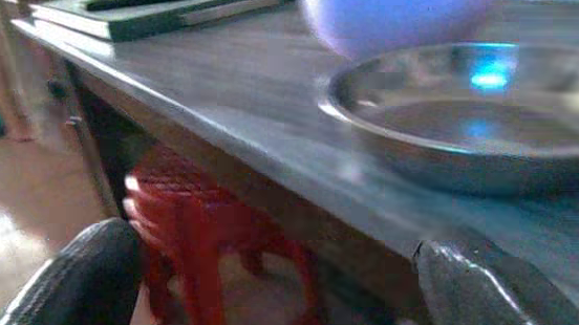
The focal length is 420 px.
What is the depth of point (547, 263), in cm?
12.4
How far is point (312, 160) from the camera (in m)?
0.202
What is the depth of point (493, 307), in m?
0.070
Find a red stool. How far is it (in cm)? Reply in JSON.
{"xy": [215, 276], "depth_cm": 68.9}
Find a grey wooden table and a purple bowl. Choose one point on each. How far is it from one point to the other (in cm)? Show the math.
Grey wooden table: pixel (261, 120), depth ≈ 24.7 cm
Purple bowl: pixel (387, 7), depth ≈ 24.4 cm
Gap in the image plane ≈ 9.7 cm
Depth gap = 24.7 - 24.4 = 0.3 cm
Distance = sqrt(gap in the image plane^2 + depth gap^2) = sqrt(9.7^2 + 0.3^2) = 9.7 cm
